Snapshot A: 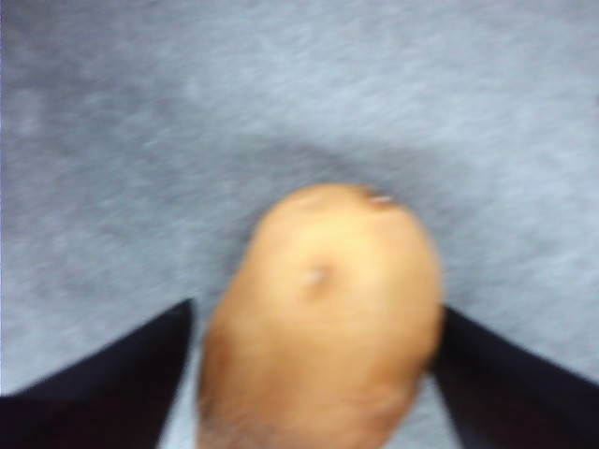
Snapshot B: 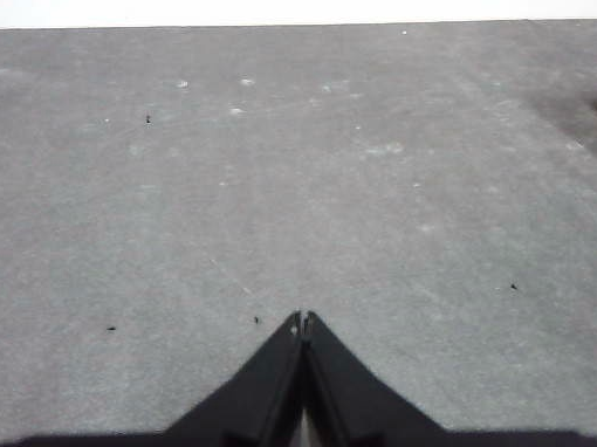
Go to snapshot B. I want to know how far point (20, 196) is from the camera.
roughly 36.7 cm
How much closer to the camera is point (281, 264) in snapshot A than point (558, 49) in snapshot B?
55.4 cm
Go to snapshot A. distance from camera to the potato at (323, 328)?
roughly 8.9 cm
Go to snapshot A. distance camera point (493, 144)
roughly 13.0 cm
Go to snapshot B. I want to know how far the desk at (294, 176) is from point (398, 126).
roughly 12.7 cm
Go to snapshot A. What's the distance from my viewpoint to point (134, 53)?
roughly 13.4 cm
